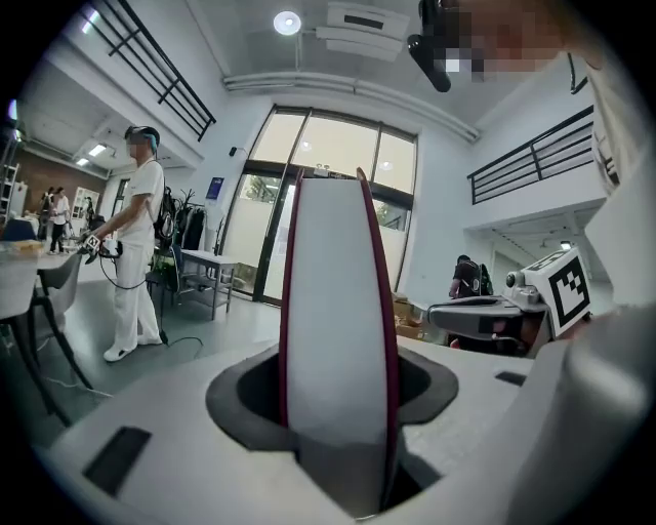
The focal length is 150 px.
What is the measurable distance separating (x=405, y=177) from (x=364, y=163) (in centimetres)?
93.9

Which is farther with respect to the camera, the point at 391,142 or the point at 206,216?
the point at 391,142

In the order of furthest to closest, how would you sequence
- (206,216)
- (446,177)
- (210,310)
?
(446,177) → (206,216) → (210,310)

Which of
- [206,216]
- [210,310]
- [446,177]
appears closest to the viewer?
[210,310]

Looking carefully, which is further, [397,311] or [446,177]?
[446,177]

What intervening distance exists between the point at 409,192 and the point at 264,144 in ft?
10.732

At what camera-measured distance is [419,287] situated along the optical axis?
2.667m

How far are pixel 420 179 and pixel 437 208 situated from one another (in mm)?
669

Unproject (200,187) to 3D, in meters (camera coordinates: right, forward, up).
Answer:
(-2.498, 2.313, 1.454)

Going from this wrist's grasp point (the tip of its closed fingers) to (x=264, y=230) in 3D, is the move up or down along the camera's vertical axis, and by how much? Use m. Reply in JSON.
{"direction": "up", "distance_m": 0.656}

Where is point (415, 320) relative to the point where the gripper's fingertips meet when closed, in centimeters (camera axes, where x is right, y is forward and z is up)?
(120.6, 184.2, -77.1)

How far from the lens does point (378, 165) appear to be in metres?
2.844

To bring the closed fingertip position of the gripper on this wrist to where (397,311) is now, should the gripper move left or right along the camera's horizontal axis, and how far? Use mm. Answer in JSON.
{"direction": "right", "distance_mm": 1047}

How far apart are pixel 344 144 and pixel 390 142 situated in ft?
3.487

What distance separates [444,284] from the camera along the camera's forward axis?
2689 millimetres

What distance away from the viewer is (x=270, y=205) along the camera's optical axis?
2.758 meters

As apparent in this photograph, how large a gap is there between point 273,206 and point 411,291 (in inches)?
118.42

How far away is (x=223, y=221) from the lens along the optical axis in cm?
252.8

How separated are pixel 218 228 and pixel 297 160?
1983 mm

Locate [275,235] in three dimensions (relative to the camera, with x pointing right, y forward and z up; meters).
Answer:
(-1.003, 2.749, 0.496)

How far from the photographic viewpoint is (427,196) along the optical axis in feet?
8.659

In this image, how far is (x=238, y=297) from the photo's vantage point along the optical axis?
2614 millimetres

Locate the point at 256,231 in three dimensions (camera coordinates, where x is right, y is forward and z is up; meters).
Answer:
(-1.382, 2.757, 0.588)

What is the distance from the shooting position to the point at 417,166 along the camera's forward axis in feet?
9.219

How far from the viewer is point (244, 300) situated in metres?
2.581

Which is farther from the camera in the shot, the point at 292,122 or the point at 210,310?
the point at 292,122

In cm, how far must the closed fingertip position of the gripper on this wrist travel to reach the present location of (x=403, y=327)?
215.8
